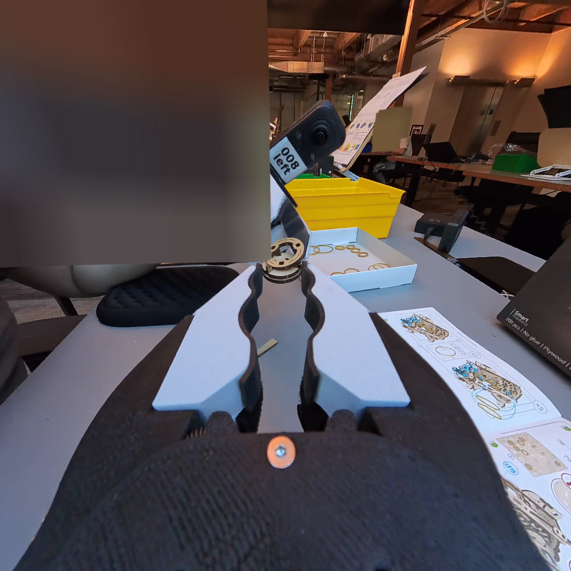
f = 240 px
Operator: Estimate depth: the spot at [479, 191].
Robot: 1791 millimeters
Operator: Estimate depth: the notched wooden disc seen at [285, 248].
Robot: 160 millimeters
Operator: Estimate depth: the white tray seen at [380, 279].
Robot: 357 millimeters
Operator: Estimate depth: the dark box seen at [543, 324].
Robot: 244 millimeters
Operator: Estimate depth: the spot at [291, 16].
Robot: 3935 millimeters
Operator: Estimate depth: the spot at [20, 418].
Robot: 199 millimeters
